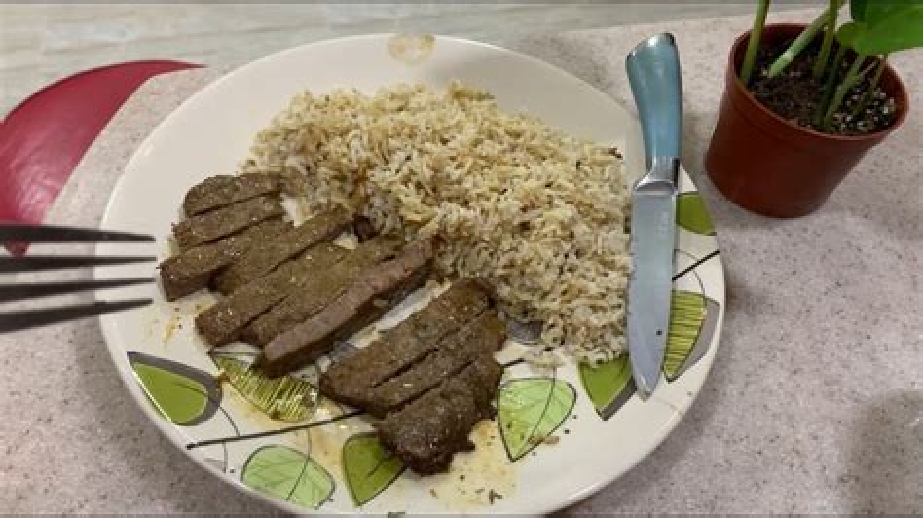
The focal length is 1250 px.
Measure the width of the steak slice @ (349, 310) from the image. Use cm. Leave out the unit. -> 1.6
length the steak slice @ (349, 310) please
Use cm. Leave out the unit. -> 8.7
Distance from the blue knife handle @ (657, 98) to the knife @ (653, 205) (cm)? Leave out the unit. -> 5.8
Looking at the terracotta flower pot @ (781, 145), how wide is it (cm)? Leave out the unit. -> 8.9
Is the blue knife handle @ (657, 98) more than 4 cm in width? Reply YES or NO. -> NO
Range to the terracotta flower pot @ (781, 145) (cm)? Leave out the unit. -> 56.5
